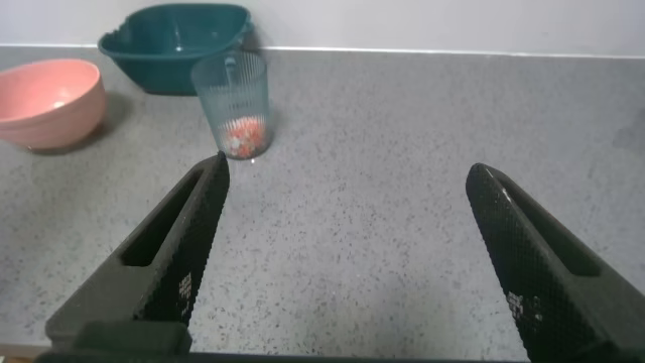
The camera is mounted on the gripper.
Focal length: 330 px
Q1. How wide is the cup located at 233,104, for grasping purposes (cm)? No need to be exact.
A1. 7 cm.

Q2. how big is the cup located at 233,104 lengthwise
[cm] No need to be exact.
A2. 13 cm.

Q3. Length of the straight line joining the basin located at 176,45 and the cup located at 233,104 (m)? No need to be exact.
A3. 0.35 m.

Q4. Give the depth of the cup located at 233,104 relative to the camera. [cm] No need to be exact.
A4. 35 cm.

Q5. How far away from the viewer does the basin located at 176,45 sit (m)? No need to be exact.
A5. 0.60 m.

